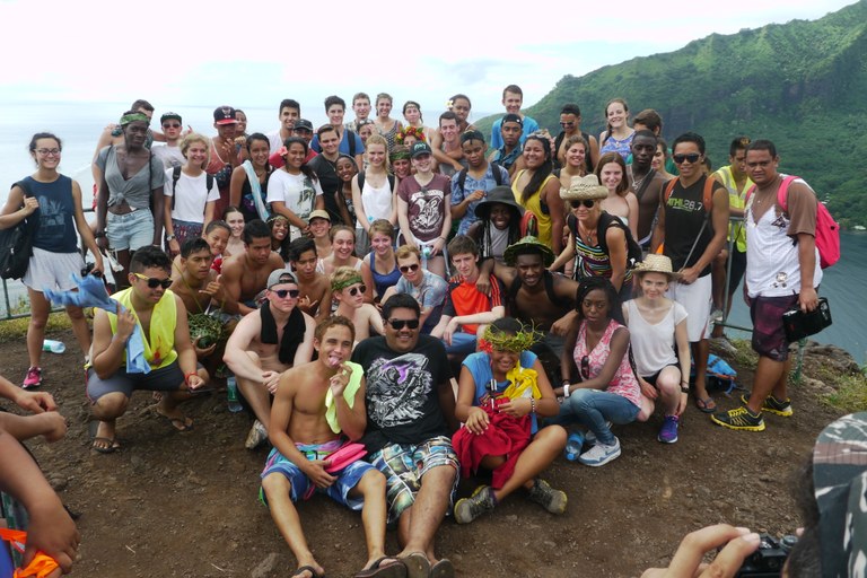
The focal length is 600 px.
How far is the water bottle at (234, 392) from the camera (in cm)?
546.9
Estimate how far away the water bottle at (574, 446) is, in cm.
492.2
